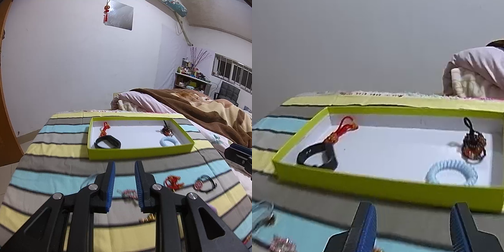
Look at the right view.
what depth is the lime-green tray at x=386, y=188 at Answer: 28.0 centimetres
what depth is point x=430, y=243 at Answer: 23.3 centimetres
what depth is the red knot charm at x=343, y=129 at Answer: 42.9 centimetres
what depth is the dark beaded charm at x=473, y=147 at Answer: 32.4 centimetres
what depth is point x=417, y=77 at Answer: 145.1 centimetres
